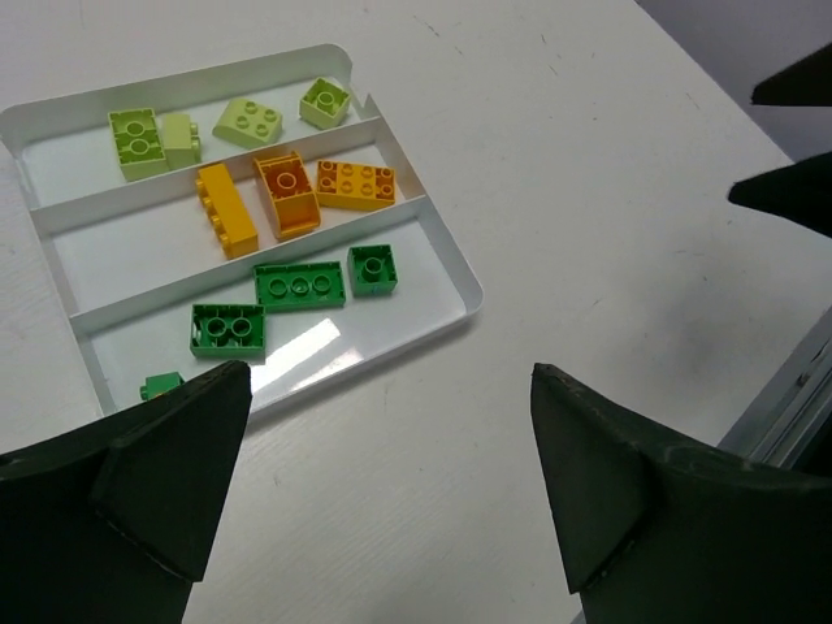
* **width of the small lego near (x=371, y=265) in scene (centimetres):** 3.4
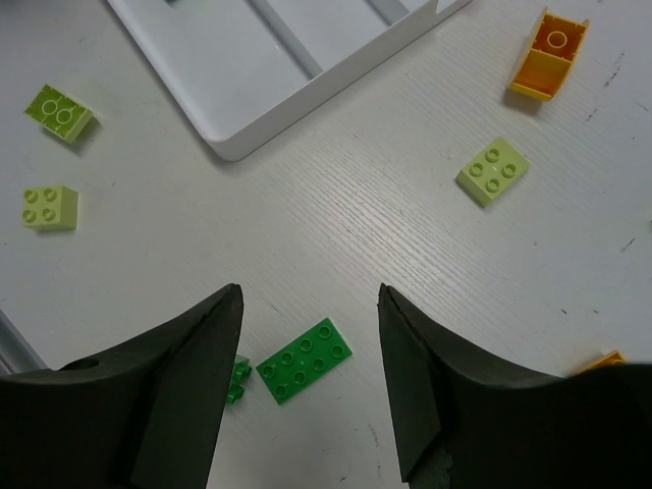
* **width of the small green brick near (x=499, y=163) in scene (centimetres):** 3.1
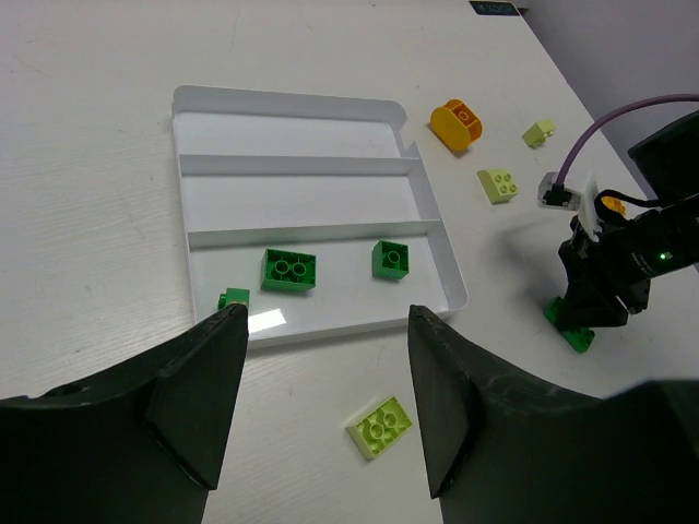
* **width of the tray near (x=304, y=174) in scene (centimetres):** 26.6
